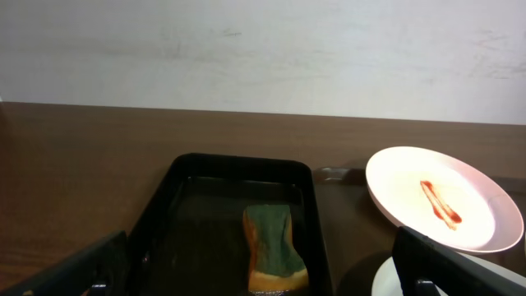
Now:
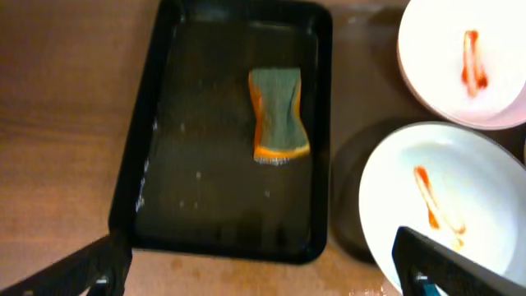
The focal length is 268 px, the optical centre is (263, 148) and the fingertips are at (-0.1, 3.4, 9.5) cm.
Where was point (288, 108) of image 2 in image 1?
[281, 236]
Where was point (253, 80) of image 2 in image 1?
[247, 215]
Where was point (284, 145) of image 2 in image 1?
[281, 270]
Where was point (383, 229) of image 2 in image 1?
out of view
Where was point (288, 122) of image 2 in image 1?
[282, 247]
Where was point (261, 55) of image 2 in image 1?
[254, 200]
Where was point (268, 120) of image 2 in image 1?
[262, 246]
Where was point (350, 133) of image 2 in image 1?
[347, 268]
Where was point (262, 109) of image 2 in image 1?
[256, 238]
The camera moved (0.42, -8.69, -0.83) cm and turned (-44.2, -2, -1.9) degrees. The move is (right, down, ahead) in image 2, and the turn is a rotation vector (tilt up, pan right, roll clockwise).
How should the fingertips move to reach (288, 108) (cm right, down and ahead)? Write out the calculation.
Same point in image 1: (281, 236)
Lens distortion: small
With the camera's turn undone = (281, 236) rotated by (44.2, 2, 1.9) degrees = (293, 18)
Disparity in y = 18 - 108 = -90 px
Pixels from centre = 18 - 148 = -130 px
Depth = (focal length * move down - pixels from centre * move ahead) / disparity = (268 * (-8.69) - (-130) * (-0.83)) / (-90) = (-2328.92 - 107.9) / (-90) = -2436.82 / (-90) = 27.1 cm
Right of the camera = (x - centre x) * depth / focal length = (288 - 263) * 27.1 / 268 = 2.5 cm
Down from the camera = (y - centre y) * depth / focal length = (108 - 148) * 27.1 / 268 = -4.0 cm
From the fingertips = (right, down, depth) - fingertips = (2.5, -4.0, 27.1) - (-0.1, 3.4, 9.5) = (2.6, -7.4, 17.6) cm
Is that point where the fingertips would close? no
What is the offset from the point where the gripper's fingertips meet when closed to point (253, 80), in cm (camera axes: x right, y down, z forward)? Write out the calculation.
Same point in image 1: (247, 215)
Lens distortion: small
With the camera's turn undone = (247, 215) rotated by (44.2, 2, 1.9) degrees = (257, -8)
Disparity in y = -8 - 80 = -88 px
Pixels from centre = -8 - 148 = -156 px
Depth = (focal length * move down - pixels from centre * move ahead) / disparity = (268 * (-8.69) - (-156) * (-0.83)) / (-88) = (-2328.92 - 129.48) / (-88) = -2458.4 / (-88) = 27.9 cm
Right of the camera = (x - centre x) * depth / focal length = (253 - 263) * 27.9 / 268 = -1.0 cm
Down from the camera = (y - centre y) * depth / focal length = (80 - 148) * 27.9 / 268 = -7.1 cm
From the fingertips = (right, down, depth) - fingertips = (-1.0, -7.1, 27.9) - (-0.1, 3.4, 9.5) = (-0.9, -10.5, 18.4) cm
Is that point where the fingertips would close? no
